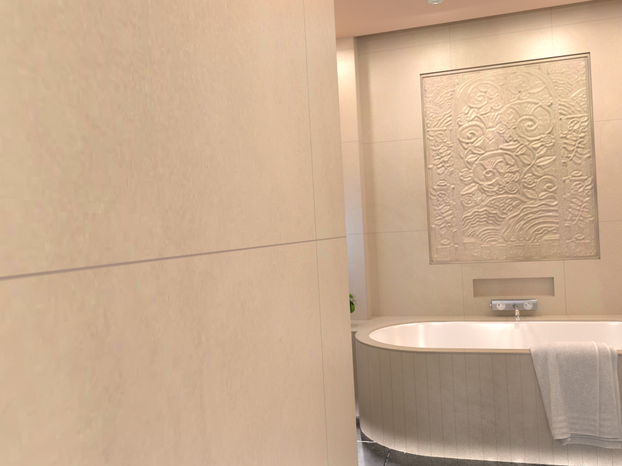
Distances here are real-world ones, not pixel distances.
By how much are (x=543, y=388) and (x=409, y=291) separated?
4.44 ft

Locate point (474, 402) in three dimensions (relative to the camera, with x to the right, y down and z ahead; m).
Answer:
(0.81, 0.84, 2.66)

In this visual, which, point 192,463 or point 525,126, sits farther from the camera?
point 525,126

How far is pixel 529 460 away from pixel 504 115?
2.16 m

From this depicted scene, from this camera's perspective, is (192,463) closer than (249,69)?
Yes

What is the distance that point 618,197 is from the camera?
3.41 metres

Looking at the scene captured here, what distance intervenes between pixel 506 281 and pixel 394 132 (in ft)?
4.20

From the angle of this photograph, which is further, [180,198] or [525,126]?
[525,126]

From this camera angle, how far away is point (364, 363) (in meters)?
3.02

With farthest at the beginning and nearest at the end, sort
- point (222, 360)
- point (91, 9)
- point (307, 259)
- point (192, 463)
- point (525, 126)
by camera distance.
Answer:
point (525, 126)
point (307, 259)
point (222, 360)
point (192, 463)
point (91, 9)

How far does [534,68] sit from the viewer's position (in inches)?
140

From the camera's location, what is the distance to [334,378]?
84 centimetres

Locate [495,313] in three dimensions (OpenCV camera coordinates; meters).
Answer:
(1.24, 0.54, 3.63)

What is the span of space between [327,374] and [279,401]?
0.21 meters

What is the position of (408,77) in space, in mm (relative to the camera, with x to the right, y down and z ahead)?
(680, -1086, 3756)

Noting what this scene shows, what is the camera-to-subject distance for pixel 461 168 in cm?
370

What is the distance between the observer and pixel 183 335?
1.32 ft

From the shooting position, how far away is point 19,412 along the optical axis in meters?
0.26

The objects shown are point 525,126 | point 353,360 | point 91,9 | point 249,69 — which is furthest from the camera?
point 525,126

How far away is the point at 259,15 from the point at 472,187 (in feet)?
10.8

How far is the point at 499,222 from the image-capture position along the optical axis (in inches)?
143

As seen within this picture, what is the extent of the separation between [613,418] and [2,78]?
9.21ft

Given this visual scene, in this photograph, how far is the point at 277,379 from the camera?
1.94 feet
